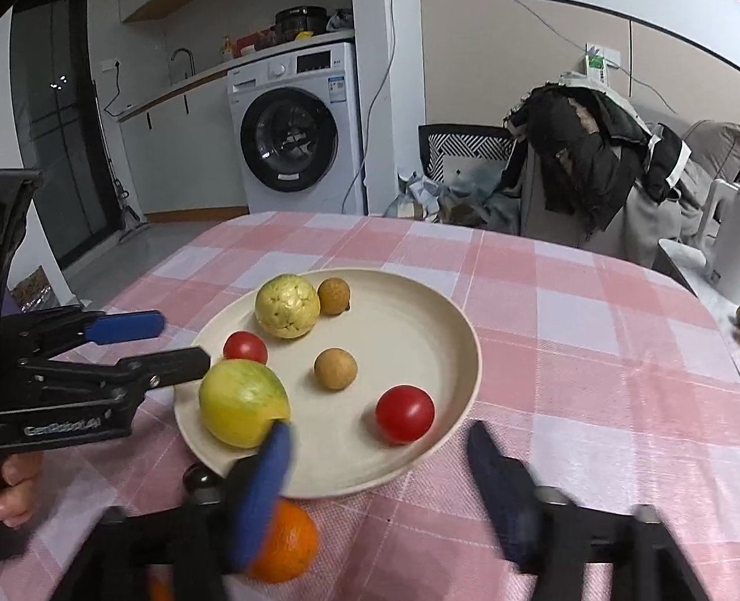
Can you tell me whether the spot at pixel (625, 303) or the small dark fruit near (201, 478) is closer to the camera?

The small dark fruit near (201, 478), it seems.

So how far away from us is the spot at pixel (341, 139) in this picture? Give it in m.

The spot at pixel (341, 139) sits about 1.274 meters away.

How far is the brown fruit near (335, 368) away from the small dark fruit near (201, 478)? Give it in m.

Somewhere around 0.102 meters.

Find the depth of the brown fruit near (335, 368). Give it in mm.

I'd estimate 207 millimeters.

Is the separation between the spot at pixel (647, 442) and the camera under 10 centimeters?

No.

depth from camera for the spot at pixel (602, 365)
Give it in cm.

Depth: 21.3 centimeters.

